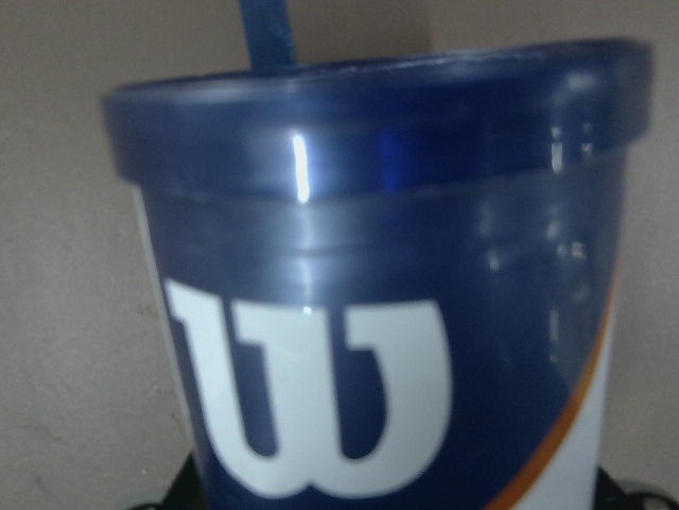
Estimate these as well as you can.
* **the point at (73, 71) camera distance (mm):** 110
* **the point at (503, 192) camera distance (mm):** 112
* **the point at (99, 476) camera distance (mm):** 152
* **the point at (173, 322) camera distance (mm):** 125
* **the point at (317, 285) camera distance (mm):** 106
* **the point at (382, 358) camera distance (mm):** 110
